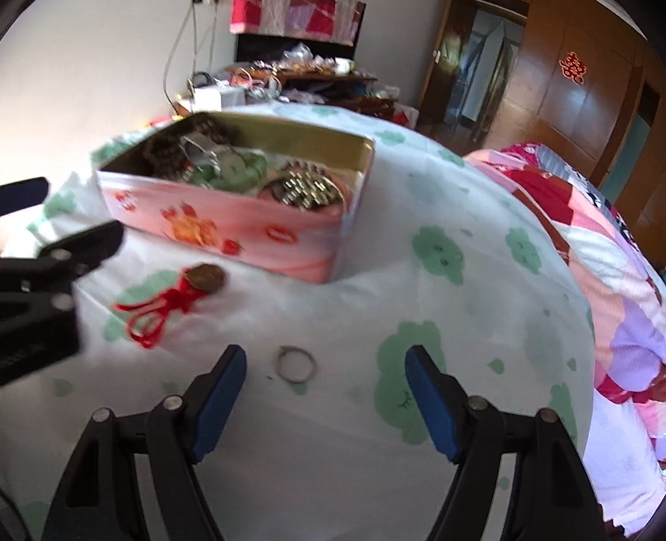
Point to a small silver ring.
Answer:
[295,364]

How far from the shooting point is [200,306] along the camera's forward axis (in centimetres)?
13.5

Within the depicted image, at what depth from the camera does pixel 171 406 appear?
0.064 metres

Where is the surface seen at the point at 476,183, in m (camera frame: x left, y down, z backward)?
(-0.190, -0.116, -0.308)

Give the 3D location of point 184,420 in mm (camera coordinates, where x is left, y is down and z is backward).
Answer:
(43, 44, -61)

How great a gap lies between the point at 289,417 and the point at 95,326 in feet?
0.404

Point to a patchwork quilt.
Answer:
[616,265]

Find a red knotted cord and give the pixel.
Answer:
(206, 278)

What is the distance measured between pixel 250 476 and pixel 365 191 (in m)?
0.235

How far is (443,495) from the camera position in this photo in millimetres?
84

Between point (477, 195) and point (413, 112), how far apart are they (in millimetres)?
2711

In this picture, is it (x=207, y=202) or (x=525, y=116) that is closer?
(x=207, y=202)

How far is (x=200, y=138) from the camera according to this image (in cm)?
19.6

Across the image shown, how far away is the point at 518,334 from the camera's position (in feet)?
0.512

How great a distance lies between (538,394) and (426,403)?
0.370 ft

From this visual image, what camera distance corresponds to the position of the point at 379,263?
182mm

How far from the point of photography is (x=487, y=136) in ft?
7.751

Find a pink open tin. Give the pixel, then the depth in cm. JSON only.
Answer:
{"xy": [226, 216], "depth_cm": 14.0}

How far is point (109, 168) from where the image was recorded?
14.8cm

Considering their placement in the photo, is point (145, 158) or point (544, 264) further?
point (544, 264)

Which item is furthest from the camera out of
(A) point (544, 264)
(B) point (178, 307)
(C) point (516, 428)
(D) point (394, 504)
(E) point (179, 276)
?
(A) point (544, 264)
